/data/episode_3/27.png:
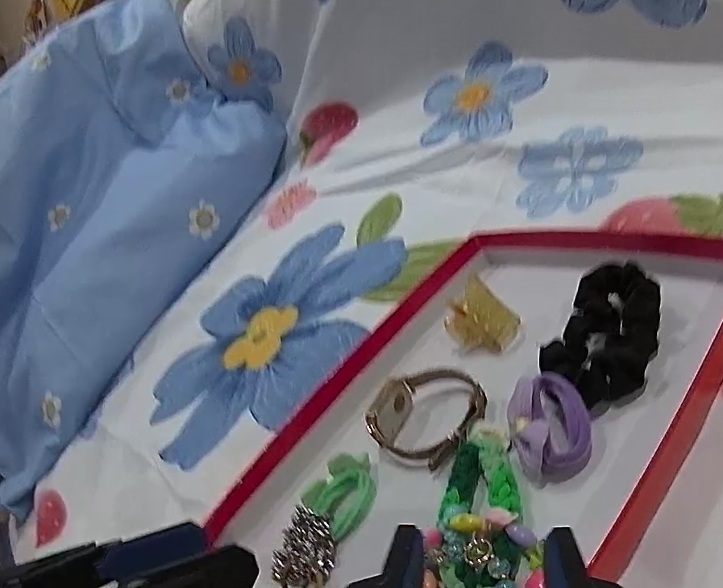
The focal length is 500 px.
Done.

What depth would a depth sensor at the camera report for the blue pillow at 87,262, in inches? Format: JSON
{"estimate_in": 24.3}
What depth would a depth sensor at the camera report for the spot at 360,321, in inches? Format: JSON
{"estimate_in": 14.7}
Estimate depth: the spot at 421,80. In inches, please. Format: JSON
{"estimate_in": 21.5}
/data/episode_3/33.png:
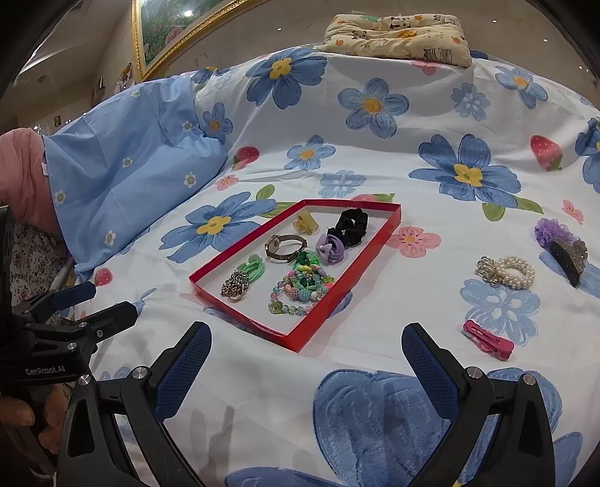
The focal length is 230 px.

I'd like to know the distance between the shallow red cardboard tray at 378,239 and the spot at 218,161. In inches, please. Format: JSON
{"estimate_in": 26.2}
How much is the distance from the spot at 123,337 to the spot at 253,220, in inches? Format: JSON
{"estimate_in": 13.1}
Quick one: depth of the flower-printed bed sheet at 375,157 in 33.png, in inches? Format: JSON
{"estimate_in": 20.8}
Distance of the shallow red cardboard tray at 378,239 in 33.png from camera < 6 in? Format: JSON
{"estimate": false}
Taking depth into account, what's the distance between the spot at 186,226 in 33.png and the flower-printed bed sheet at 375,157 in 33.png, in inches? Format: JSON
{"estimate_in": 19.9}
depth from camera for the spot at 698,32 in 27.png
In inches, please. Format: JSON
{"estimate_in": 12.8}
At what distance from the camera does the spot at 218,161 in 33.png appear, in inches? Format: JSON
{"estimate_in": 28.5}
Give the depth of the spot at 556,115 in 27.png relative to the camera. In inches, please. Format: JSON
{"estimate_in": 16.3}
